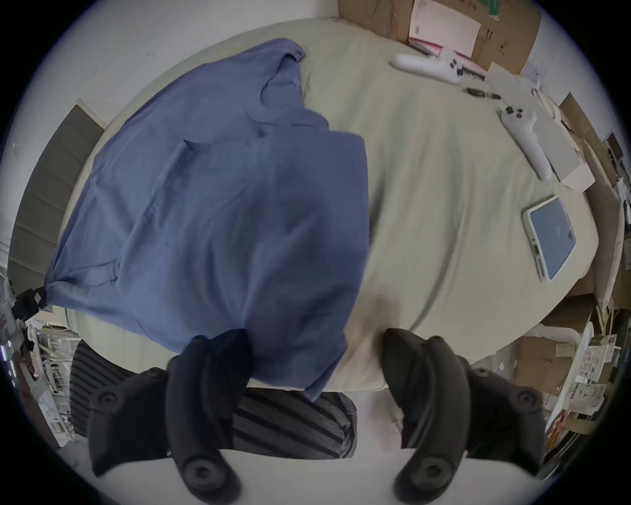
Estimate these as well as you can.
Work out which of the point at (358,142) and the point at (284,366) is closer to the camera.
The point at (284,366)
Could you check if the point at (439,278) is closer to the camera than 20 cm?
Yes
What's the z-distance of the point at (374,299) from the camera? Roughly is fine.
11 cm
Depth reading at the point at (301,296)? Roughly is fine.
11 cm
